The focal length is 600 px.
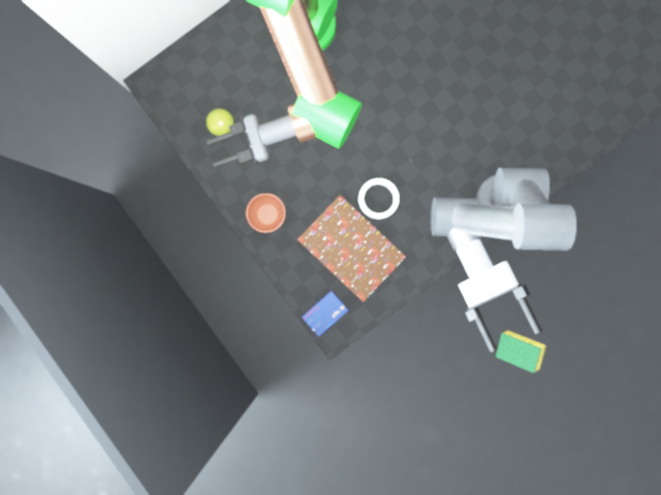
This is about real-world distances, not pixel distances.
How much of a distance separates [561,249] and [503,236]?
0.12 meters

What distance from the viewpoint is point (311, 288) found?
4.952 feet

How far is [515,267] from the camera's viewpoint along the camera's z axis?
2.21 meters

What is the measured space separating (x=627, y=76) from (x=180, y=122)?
3.720 ft

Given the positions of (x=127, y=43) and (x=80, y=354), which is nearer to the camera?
(x=80, y=354)

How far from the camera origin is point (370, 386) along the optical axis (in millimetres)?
2201

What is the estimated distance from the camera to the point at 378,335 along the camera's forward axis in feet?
7.25

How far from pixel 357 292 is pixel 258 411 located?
0.94m

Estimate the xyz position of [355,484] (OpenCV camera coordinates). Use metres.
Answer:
(0.092, 0.859, 2.185)

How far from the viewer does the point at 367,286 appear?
1.48m

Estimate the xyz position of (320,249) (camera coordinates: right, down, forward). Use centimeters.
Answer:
(-2.4, 0.4, 149.0)

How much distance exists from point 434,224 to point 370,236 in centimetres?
17.8

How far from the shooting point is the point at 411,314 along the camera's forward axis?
7.246 feet

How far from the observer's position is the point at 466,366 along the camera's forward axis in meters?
2.19

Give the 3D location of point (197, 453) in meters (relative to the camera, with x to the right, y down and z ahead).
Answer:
(-0.305, 0.473, 1.383)

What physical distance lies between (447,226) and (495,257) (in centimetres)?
92.3

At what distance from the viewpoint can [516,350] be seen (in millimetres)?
1307

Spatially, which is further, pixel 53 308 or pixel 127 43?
pixel 127 43

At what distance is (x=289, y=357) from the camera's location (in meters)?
2.21

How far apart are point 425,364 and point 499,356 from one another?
885mm
